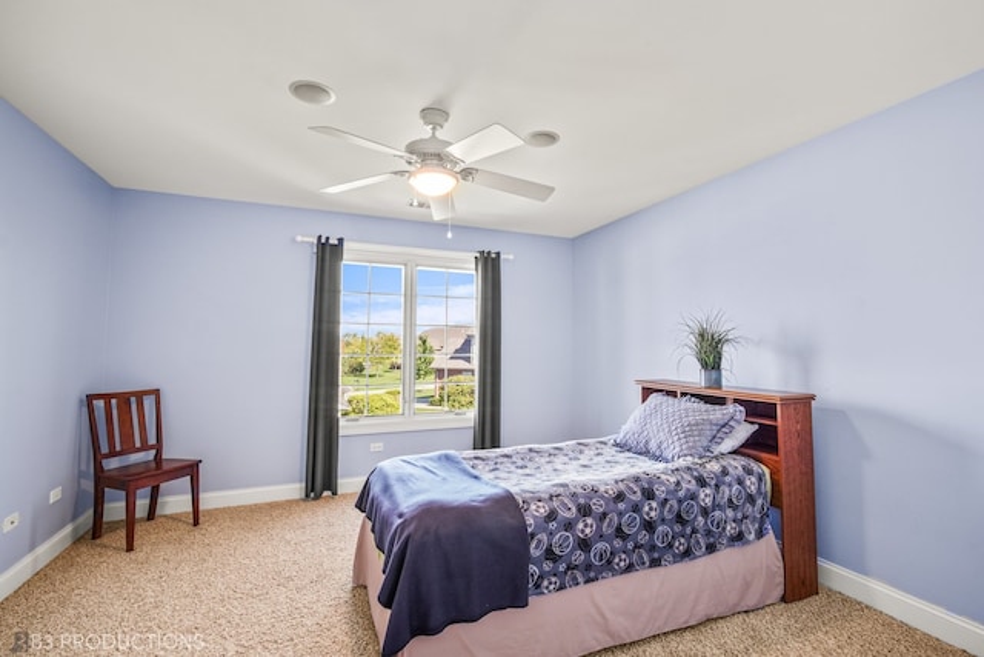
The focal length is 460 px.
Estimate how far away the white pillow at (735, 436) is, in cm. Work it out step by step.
Endpoints: (717, 455), (753, 423)
True size ≈ 27.4 cm
Apparent size = √((753 - 717)² + (455 - 423)²) = 48 px
Distance from the camera = focal length · true size / apparent size = 460 · 27.4 / 48 = 262.6 cm
